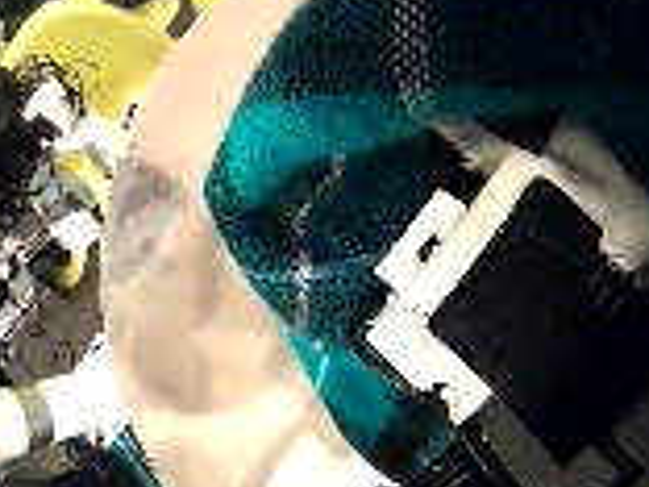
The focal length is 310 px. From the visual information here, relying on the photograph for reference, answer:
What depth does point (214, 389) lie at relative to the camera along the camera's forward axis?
284 mm

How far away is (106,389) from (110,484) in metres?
0.211

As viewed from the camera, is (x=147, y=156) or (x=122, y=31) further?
(x=122, y=31)

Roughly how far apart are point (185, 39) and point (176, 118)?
0.126 m

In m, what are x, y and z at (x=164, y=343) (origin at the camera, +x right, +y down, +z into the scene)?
(-0.176, 0.108, 0.306)

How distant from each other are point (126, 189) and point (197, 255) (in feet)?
0.488

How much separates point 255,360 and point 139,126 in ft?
1.079

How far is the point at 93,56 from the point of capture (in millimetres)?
620

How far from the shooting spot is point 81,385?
0.337 m

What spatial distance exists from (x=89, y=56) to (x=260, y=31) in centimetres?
64.0

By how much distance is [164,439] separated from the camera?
29.2cm

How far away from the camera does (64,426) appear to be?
284 millimetres

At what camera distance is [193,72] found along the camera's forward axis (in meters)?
0.344

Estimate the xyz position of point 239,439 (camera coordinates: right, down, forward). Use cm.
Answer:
(-8.2, 19.7, 27.1)

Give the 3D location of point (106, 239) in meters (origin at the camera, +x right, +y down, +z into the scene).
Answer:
(-0.281, -0.014, 0.350)

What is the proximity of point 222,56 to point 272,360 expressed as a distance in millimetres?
344

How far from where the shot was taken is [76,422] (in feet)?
1.003

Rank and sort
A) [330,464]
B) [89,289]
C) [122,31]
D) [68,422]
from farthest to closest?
[89,289], [122,31], [68,422], [330,464]

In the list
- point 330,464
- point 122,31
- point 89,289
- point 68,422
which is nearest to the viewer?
point 330,464

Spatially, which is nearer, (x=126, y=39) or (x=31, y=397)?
(x=31, y=397)

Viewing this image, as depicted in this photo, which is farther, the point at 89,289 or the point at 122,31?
the point at 89,289

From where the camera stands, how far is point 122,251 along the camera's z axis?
338 millimetres

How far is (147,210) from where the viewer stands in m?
0.334
